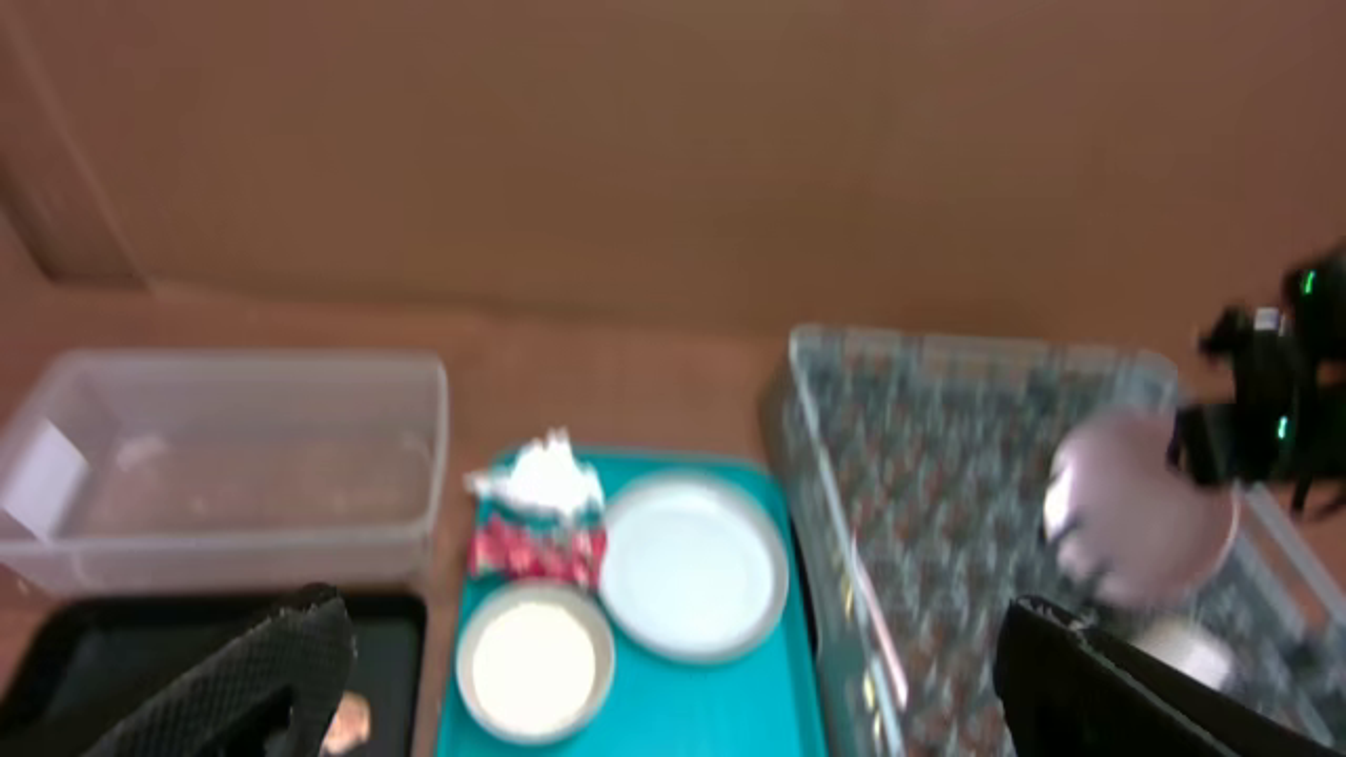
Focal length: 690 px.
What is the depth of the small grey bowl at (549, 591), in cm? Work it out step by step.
Actual size ≈ 12.3 cm
Edge pixels: (459, 643), (610, 681)
Size in the image = sqrt((610 - 459)^2 + (681 - 643)^2) = 156 px
Distance = focal length * actual size / size in the image = 690 * 12.3 / 156 = 54.4 cm
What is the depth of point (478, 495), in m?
0.663
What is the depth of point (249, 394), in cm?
62.4
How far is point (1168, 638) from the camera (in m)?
0.576
